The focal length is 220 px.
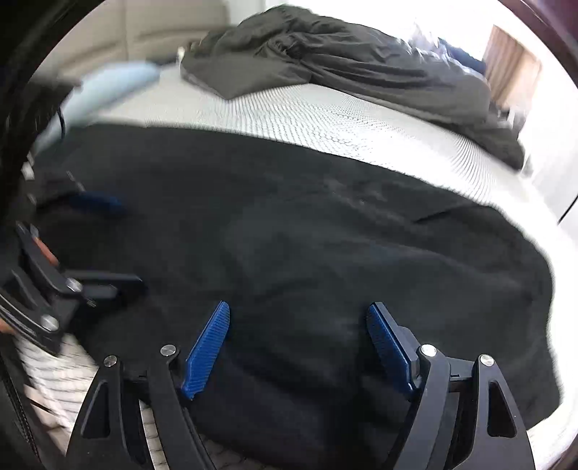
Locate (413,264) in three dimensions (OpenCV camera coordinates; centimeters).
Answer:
(7.9, 1.2, 13.4)

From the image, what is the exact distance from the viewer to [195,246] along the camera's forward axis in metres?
0.137

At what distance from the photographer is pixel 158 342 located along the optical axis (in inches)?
3.78

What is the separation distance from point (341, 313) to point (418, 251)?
0.076 meters

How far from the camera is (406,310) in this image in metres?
0.116

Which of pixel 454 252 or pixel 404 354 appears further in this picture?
pixel 454 252

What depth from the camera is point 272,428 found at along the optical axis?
77mm

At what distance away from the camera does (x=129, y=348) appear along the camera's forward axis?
0.295ft

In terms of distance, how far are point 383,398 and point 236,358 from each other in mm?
79

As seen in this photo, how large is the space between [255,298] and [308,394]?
5.9cm

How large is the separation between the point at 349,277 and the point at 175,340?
0.105 meters

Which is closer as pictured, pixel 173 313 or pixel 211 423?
pixel 211 423

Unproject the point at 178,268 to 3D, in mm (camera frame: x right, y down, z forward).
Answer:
(-75, 14, 127)

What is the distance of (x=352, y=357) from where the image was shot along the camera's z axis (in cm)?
10.0

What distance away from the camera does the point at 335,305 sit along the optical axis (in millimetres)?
118

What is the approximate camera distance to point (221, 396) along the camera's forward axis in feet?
0.279

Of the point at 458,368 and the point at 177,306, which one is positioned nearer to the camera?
the point at 458,368
